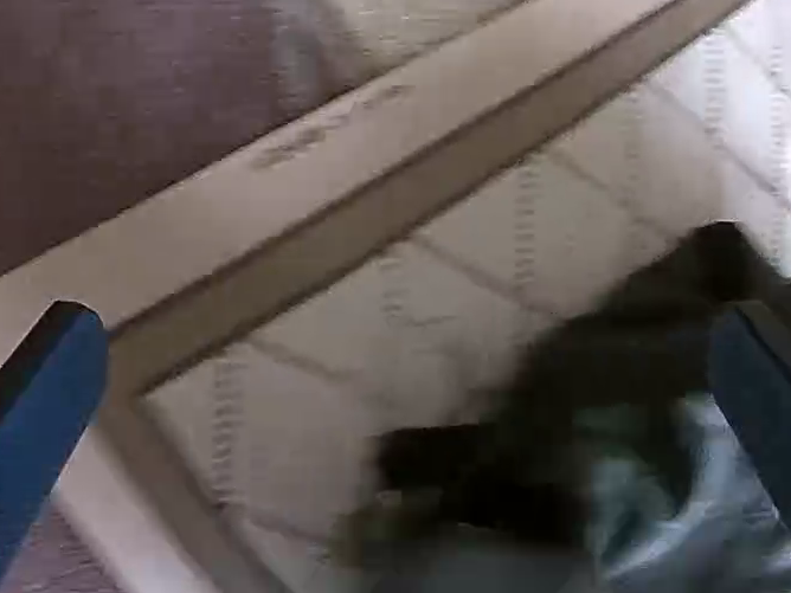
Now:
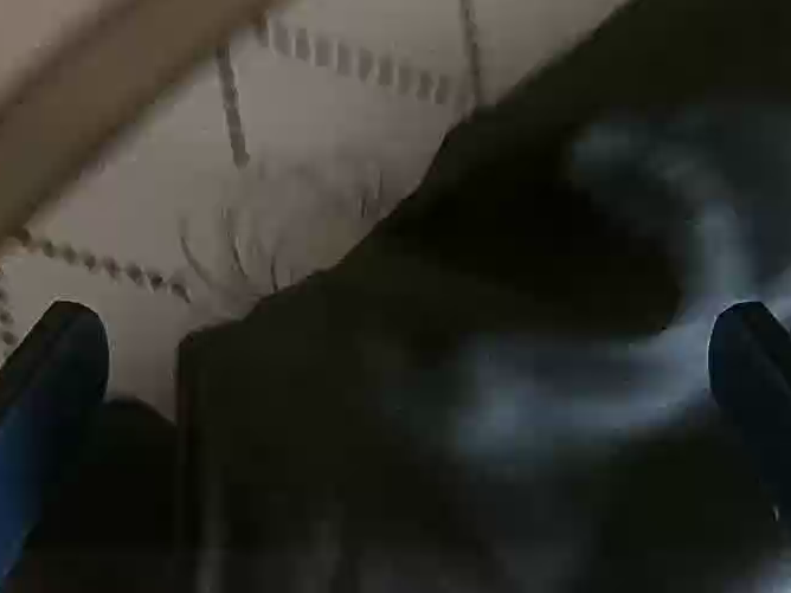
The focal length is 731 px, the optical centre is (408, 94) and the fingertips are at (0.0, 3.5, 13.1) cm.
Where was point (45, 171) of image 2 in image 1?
[270, 302]
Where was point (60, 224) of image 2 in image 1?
[273, 337]
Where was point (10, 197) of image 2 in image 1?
[243, 313]
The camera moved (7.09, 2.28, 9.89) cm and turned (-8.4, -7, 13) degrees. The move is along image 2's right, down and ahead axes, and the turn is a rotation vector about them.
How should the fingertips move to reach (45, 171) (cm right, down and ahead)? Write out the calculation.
Same point in image 1: (270, 302)
Lens distortion: too large to triangulate
Estimated depth ≈ 13.6 cm
Right of the camera ≈ -7.4 cm
Down from the camera ≈ 1.6 cm
From the fingertips = (right, down, depth) − fingertips = (-7.4, 1.6, 13.6) − (0.0, 3.5, 13.1) = (-7.4, -1.9, 0.5) cm
Between the fingers? no
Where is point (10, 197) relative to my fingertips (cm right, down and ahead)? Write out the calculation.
Same point in image 1: (243, 313)
Lens distortion: too large to triangulate
Estimated depth ≈ 13.3 cm
Right of the camera ≈ -8.2 cm
Down from the camera ≈ 2.1 cm
From the fingertips = (right, down, depth) − fingertips = (-8.2, 2.1, 13.3) − (0.0, 3.5, 13.1) = (-8.2, -1.4, 0.2) cm
Between the fingers? no
